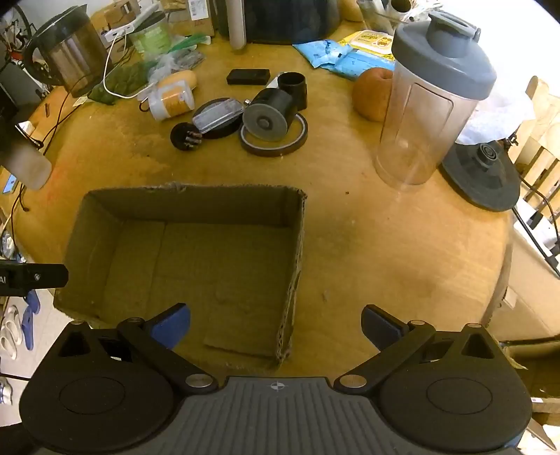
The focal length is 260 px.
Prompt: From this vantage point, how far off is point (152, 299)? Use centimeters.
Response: 25.3 cm.

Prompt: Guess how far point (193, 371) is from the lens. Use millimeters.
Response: 60 mm.

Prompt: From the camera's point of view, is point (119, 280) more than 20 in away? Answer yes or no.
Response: No.

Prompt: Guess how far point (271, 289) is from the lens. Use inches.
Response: 9.7 in.

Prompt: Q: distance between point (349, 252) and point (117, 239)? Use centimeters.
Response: 27.1 cm.

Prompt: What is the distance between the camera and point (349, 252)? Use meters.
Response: 0.258 m.

